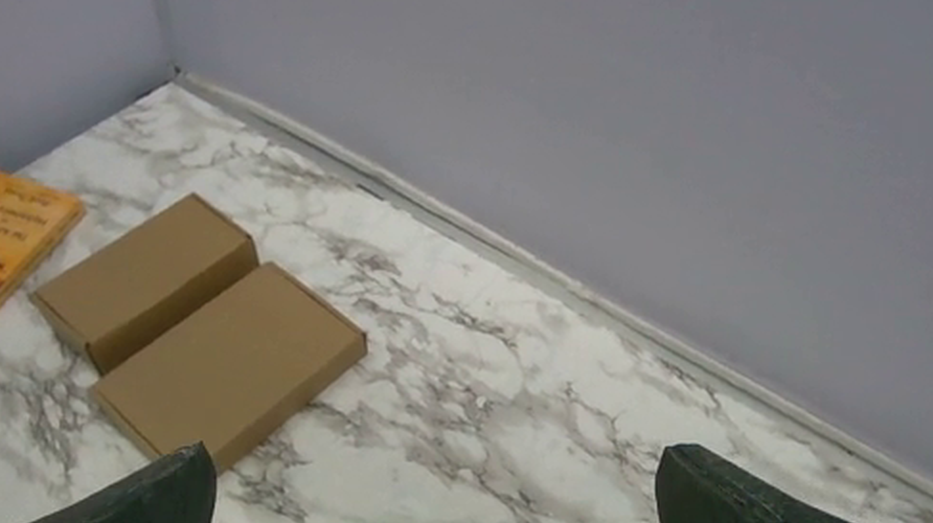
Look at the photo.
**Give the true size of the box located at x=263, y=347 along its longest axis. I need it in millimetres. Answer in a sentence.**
The longest side of the box located at x=263, y=347 is approximately 198 mm.

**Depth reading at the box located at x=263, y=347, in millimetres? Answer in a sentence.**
The box located at x=263, y=347 has a depth from the camera of 664 mm.

